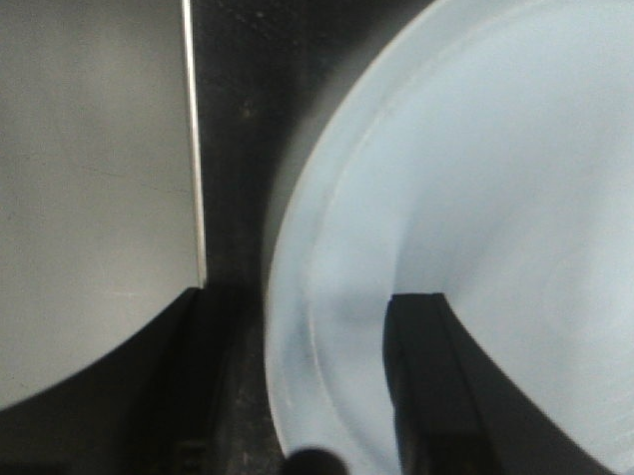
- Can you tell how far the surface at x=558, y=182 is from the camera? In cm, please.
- Around 12.1 cm
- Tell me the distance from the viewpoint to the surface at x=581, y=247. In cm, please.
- Around 12.7 cm
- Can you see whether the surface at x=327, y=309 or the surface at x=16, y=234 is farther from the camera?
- The surface at x=16, y=234
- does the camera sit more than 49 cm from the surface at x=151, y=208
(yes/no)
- Yes
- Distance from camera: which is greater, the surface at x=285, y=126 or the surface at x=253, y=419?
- The surface at x=253, y=419
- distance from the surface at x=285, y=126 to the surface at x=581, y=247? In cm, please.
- Around 8.1 cm
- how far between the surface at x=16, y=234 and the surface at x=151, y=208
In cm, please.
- Around 22.4 cm
